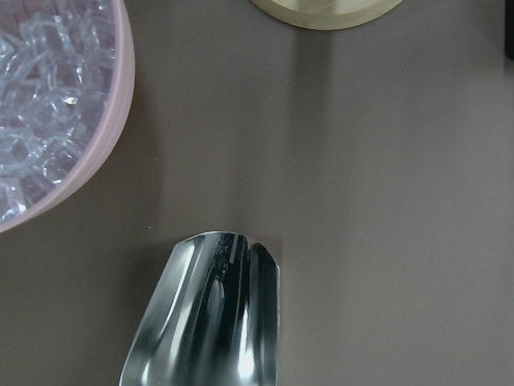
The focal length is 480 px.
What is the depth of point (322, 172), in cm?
32.8
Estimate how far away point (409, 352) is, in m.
0.335
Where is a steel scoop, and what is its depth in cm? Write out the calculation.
Position in the image: (199, 373)
Opposite edges: (127, 356), (275, 361)
Size in the image = √((275 − 127)² + (361 − 356)²) = 148 px
Physical size ≈ 9.4 cm
Depth = focal length × physical size / size in the image = 480 × 9.4 / 148 = 30.5 cm
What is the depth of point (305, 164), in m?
0.328
